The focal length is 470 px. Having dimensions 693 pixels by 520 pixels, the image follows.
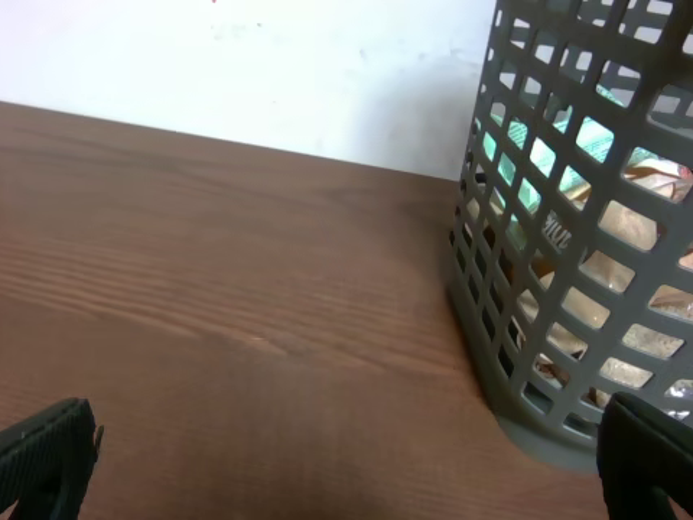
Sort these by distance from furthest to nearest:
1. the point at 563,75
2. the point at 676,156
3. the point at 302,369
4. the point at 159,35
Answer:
1. the point at 159,35
2. the point at 302,369
3. the point at 563,75
4. the point at 676,156

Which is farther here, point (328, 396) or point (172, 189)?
point (172, 189)

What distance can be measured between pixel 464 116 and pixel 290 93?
21.4 cm

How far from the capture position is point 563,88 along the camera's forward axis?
22.9 centimetres

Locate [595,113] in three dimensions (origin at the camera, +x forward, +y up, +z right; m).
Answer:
(0.205, 0.062, 0.106)

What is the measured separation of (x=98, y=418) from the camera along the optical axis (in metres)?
0.258

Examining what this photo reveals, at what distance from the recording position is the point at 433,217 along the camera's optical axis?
1.729ft

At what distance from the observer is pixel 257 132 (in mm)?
606

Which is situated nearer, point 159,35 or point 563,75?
point 563,75

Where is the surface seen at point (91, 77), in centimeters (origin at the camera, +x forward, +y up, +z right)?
(58.0, 23.5, -32.8)

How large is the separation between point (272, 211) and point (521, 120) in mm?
275

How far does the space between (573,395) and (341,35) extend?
1.491 feet

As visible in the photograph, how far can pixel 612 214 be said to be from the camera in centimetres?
20.7

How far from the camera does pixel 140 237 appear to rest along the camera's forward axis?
0.403 metres

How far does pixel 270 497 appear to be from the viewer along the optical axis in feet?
0.791

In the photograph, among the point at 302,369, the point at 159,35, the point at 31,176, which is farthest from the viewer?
the point at 159,35

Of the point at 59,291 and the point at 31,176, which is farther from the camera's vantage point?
the point at 31,176

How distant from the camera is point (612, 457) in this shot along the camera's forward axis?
0.303 feet

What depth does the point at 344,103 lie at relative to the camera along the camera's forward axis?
1.902 feet

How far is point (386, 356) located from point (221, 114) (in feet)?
1.342

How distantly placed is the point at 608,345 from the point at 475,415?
11.5 centimetres

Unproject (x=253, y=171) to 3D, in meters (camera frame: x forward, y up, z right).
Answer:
(0.548, 0.105, -0.111)

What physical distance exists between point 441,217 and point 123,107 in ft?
1.421
